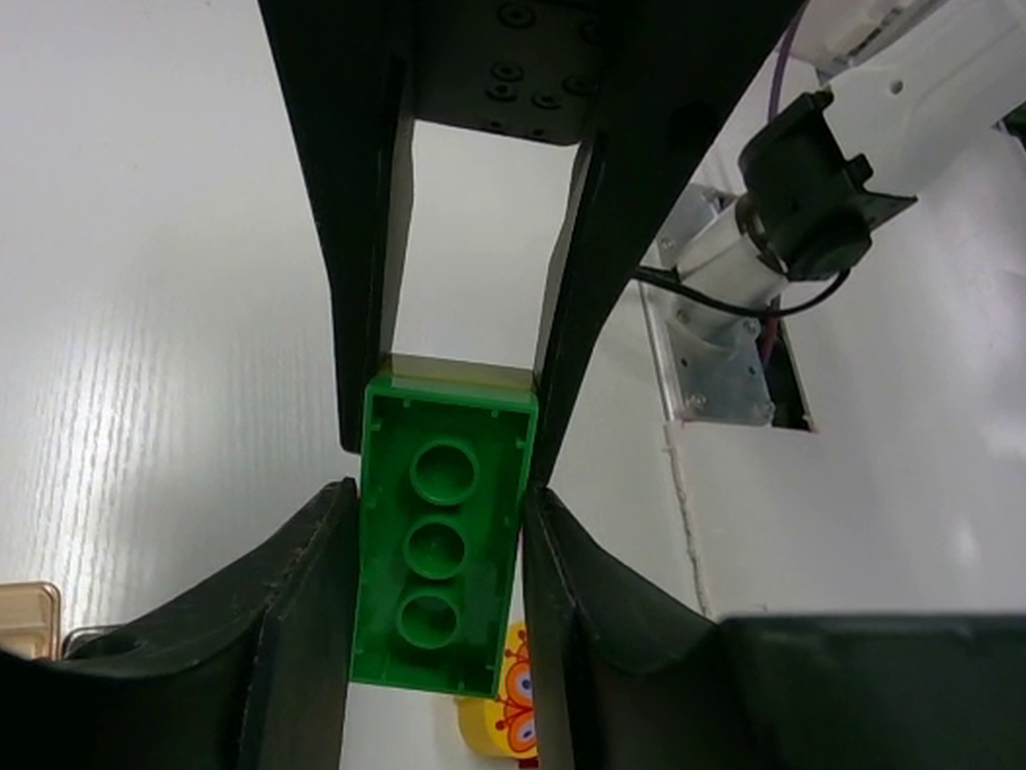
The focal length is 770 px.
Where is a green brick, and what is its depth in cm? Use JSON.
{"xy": [449, 423], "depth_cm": 14.4}
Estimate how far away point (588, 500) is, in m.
0.446
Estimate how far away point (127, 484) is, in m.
0.348
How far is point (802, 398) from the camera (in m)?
0.557
